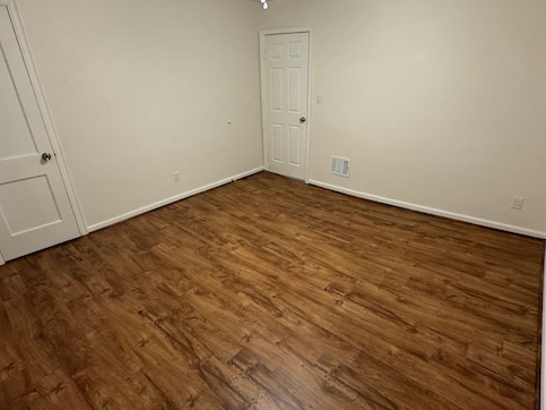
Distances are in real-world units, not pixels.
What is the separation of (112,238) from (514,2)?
4.12m

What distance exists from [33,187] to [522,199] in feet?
14.7

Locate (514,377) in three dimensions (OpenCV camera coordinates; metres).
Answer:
(1.29, 0.91, 1.59)

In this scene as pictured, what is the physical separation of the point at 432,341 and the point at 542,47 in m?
2.43

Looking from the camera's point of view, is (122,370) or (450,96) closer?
(122,370)

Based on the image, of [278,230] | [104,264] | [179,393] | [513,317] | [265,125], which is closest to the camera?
[179,393]

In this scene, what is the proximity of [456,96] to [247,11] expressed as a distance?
278cm

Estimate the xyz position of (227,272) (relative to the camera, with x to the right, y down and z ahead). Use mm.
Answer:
(-378, 554, 2444)

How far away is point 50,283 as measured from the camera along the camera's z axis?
7.65ft

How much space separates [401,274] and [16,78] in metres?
3.47

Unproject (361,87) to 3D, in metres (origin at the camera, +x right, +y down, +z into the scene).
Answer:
(1.01, -1.36, 3.32)

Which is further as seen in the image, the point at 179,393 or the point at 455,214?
the point at 455,214

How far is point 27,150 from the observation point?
2.49 metres

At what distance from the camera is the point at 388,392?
1.54m

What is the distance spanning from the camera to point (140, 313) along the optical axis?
6.72ft

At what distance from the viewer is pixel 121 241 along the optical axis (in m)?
2.89

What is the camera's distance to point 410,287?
2232 millimetres

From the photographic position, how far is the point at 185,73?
11.0ft

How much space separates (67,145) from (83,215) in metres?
0.72

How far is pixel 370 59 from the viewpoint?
3154 millimetres

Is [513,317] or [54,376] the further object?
[513,317]

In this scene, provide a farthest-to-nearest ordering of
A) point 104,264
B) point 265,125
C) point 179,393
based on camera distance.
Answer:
point 265,125 → point 104,264 → point 179,393

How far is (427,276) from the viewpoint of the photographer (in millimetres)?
2332
